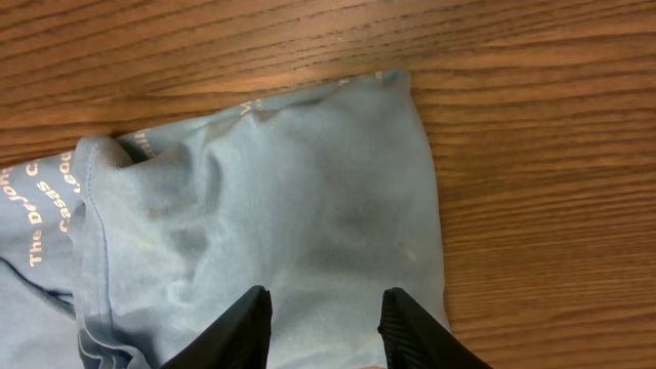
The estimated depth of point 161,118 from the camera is 18.8 centimetres.
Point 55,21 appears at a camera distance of 17.6 centimetres.
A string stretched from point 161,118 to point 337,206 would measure 11.2 centimetres.
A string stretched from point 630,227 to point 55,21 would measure 33.8 centimetres.
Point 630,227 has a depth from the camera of 18.9 centimetres.
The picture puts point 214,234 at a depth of 19.4 centimetres.
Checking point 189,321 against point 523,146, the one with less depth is point 523,146.
